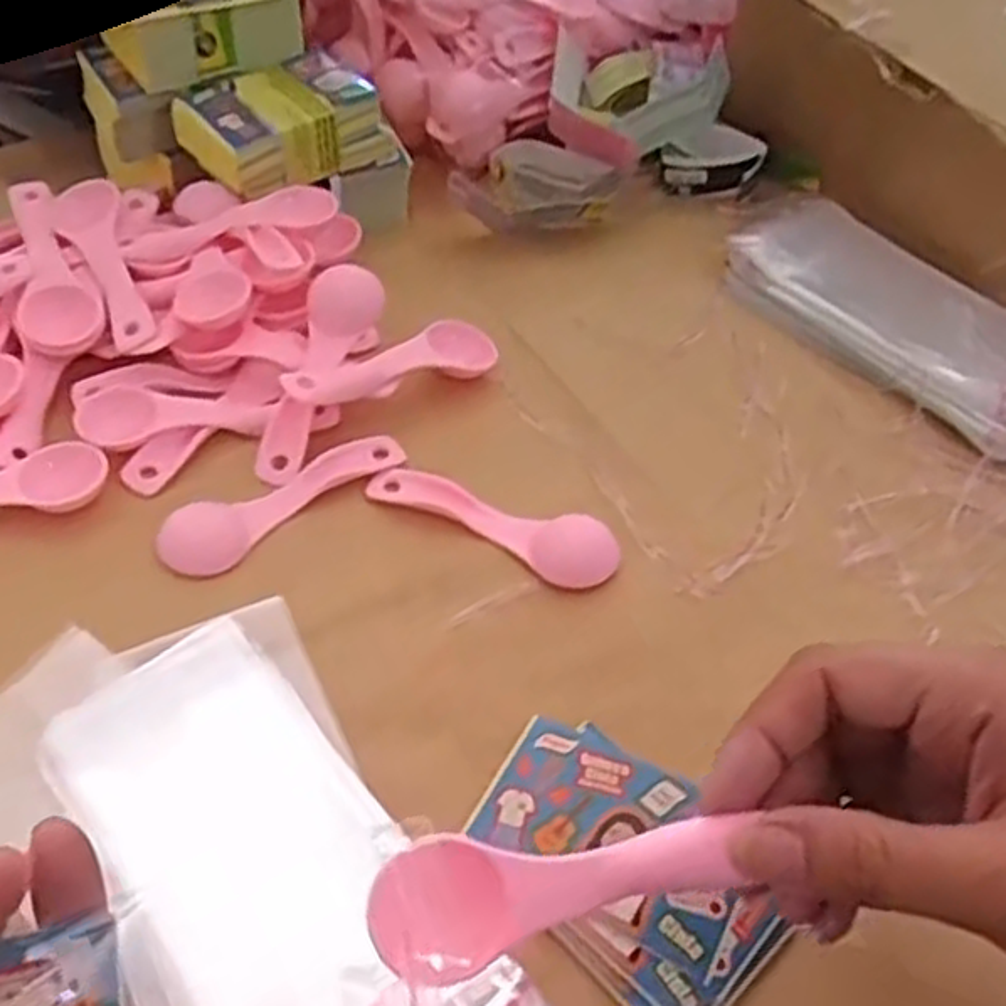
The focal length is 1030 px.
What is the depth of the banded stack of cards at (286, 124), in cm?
56.1
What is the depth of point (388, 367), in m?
0.46
